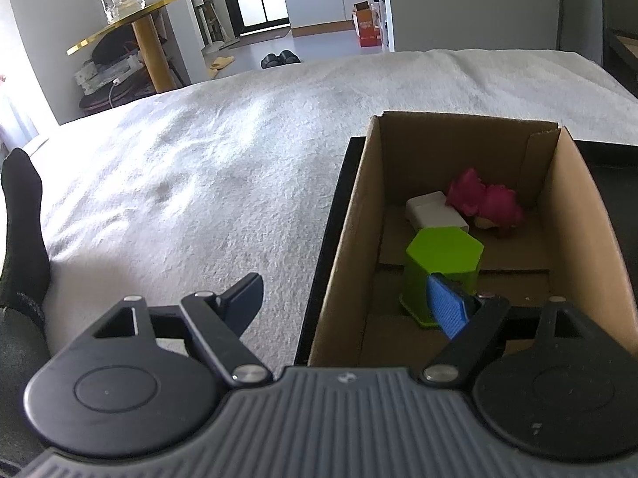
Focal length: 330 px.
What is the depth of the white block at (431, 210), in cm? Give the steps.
Actual size ≈ 4.0 cm
Edges: (405, 210), (457, 211)
Apparent size = √((457 − 405)² + (211 − 210)²) = 52 px
Depth = focal length × actual size ÷ apparent size = 330 × 4.0 ÷ 52 = 25.4 cm
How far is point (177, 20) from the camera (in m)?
1.330
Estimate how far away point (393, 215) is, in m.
0.268
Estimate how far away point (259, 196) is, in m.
0.328
